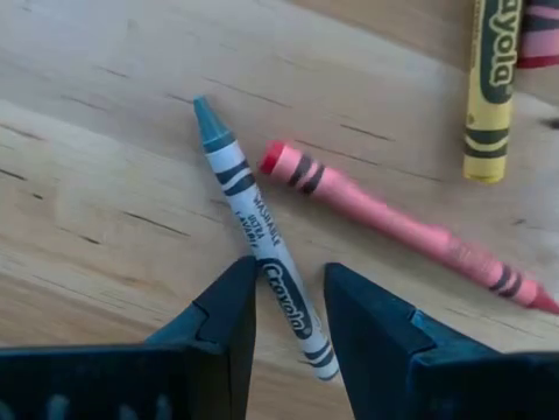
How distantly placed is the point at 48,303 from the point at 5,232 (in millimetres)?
27

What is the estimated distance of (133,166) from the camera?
0.100 meters

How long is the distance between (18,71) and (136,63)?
0.031 metres

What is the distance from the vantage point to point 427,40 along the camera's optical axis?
8.4 centimetres

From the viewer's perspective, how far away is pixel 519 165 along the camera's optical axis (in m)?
0.095

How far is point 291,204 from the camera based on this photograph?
0.102 meters

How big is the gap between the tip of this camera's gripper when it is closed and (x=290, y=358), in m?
0.034

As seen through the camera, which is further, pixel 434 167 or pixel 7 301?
pixel 7 301

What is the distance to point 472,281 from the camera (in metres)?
0.109

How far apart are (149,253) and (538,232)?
4.24 inches

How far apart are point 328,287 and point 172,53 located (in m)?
0.069

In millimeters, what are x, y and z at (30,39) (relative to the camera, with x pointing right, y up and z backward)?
(-60, 41, -87)

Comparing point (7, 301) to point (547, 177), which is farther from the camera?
point (7, 301)

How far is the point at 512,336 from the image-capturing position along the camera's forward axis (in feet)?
0.384

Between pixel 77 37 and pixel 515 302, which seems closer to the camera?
pixel 77 37

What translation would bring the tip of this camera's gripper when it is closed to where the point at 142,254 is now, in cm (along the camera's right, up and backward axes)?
(-4.7, 0.5, -0.2)

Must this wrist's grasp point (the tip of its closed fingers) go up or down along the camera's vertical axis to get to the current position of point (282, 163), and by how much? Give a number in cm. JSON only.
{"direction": "up", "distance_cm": 3.0}

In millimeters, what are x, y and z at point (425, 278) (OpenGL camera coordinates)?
(41, -19, -109)

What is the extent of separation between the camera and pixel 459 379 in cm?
4.9

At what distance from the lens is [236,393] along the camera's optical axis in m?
0.070

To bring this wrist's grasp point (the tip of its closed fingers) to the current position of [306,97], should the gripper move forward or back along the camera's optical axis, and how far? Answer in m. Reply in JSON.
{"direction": "back", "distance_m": 0.019}

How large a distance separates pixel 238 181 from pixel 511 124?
0.067m

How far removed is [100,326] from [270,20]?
0.352 feet

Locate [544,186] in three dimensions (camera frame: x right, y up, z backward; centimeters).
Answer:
(6.6, 0.6, -9.7)

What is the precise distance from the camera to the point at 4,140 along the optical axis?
0.098m
